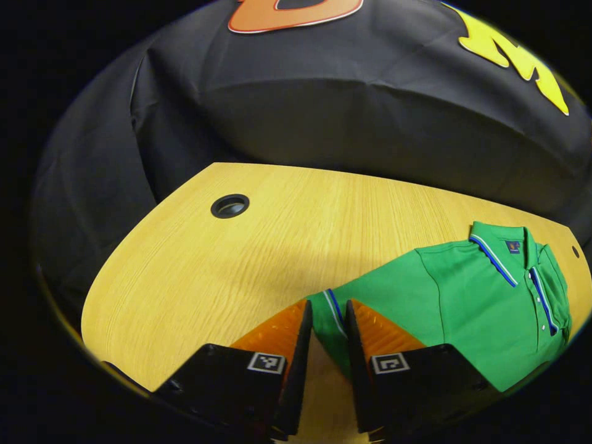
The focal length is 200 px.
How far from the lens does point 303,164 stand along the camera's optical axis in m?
0.34

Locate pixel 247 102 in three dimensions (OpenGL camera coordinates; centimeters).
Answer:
(-9.3, 22.8, -27.3)

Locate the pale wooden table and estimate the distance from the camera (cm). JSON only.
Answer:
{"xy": [234, 265], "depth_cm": 17.3}

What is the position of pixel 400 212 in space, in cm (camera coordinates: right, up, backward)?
(13.1, 1.4, -22.4)

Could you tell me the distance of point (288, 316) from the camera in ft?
0.38

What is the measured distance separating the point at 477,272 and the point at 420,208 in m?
0.13

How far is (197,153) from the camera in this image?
0.38 m

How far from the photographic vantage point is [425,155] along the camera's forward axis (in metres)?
0.25

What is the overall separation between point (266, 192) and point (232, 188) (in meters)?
0.06

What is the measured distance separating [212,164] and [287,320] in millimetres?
374

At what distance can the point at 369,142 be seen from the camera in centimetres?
26.9

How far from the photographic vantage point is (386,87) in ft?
0.64

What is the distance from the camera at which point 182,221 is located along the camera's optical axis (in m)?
0.23

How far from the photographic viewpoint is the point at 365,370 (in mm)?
56

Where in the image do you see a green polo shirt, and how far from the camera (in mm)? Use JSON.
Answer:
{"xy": [462, 302], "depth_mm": 111}

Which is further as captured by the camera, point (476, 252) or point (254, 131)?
point (254, 131)

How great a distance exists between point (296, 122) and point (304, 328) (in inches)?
12.20

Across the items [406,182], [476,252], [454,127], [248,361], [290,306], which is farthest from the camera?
[406,182]

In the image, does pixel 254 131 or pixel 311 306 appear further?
pixel 254 131
